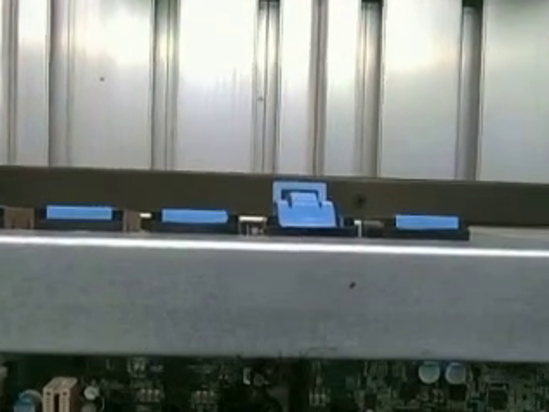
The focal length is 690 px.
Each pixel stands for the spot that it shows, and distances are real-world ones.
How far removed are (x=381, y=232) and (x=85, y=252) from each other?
50 mm

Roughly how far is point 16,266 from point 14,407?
16.6 cm

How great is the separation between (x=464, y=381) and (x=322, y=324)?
0.563ft

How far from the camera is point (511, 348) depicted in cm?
10.0

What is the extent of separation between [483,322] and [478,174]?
0.18 meters

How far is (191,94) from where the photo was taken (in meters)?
0.27

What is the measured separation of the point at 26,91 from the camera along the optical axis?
0.27 m

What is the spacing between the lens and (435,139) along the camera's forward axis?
27.0cm

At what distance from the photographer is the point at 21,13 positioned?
0.872ft

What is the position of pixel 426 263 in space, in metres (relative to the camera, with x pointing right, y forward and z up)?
(0.022, 0.100, -0.008)

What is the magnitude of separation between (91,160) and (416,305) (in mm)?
192

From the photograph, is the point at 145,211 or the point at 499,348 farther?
the point at 145,211

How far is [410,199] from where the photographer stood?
0.26m

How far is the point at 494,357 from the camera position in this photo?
10.0 cm

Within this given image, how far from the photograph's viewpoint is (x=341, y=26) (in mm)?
271

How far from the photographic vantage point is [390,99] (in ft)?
0.89

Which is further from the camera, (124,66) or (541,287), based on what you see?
(124,66)

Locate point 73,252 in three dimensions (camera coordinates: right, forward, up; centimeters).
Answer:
(-2.9, 9.7, -0.7)

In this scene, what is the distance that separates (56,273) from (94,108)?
179 mm

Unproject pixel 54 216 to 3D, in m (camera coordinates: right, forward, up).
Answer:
(-0.037, 0.116, -0.002)

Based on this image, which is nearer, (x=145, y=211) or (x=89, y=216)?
(x=89, y=216)
